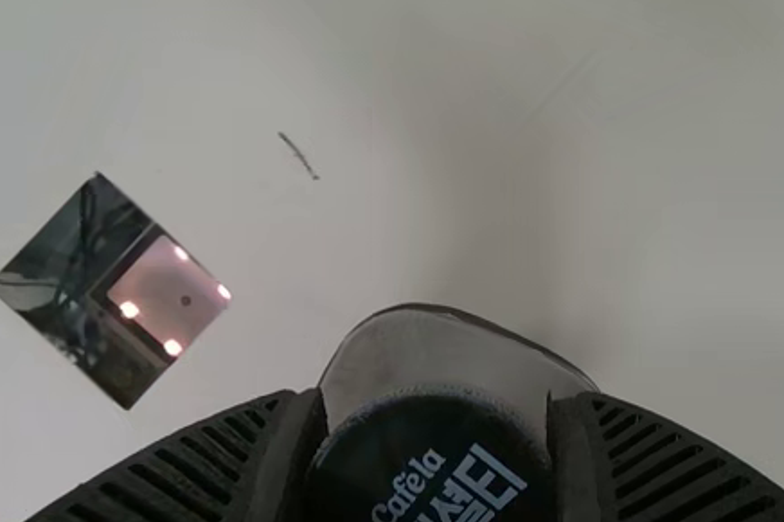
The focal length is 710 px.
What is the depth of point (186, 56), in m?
0.264
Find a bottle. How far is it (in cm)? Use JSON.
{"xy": [432, 521], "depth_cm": 10.1}
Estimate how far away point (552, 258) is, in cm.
27.0
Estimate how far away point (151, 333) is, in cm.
26.6
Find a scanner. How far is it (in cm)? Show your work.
Pixel: (112, 287)
Opposite edges: (42, 227), (178, 355)
Size in pixels = √((178 - 42)² + (355 - 227)²) = 187 px
Physical size ≈ 7.0 cm
Distance = focal length × physical size / size in pixels = 710 × 7.0 / 187 = 26.6 cm
